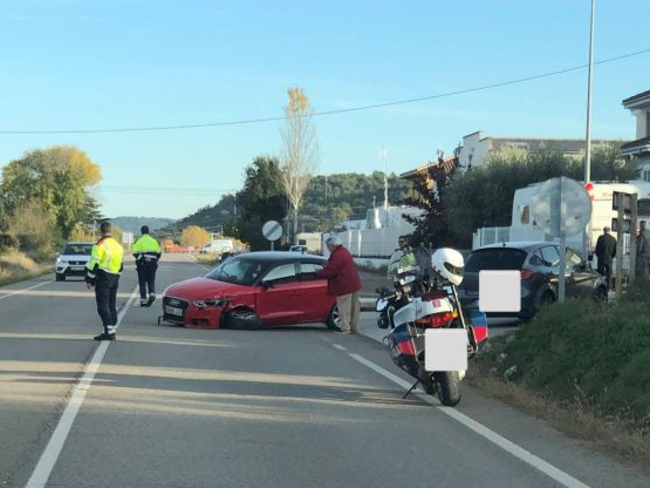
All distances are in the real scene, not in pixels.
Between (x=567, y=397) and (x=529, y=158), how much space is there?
32.2 metres

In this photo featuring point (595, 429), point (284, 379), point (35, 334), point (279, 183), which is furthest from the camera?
point (279, 183)

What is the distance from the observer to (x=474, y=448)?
7525 millimetres

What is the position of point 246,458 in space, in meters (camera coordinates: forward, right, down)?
(7.09, -0.58, 1.57)

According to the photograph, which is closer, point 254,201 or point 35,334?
point 35,334

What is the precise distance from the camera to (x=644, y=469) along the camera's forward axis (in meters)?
6.88

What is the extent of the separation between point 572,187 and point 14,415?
7.69 m

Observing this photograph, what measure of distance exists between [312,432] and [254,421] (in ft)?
2.22

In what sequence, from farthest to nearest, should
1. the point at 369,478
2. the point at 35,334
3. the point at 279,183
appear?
the point at 279,183 > the point at 35,334 > the point at 369,478

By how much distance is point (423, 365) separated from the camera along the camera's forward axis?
9.41 metres

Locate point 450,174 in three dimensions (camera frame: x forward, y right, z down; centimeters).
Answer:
(4180, 547, -304)

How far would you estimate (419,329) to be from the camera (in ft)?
30.8

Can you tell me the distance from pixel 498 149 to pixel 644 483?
49838 millimetres

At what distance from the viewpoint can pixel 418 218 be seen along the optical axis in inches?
1648

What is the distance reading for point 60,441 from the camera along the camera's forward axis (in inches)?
296

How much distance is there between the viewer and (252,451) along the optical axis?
24.0 ft

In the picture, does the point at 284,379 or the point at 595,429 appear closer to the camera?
the point at 595,429

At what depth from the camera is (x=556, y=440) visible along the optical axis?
796 cm

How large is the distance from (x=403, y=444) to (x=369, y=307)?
46.3 ft

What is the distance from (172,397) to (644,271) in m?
13.6

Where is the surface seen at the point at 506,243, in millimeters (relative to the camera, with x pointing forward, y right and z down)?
(18231, 3457, -11)

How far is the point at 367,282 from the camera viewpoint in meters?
34.7

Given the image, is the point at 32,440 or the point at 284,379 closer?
the point at 32,440
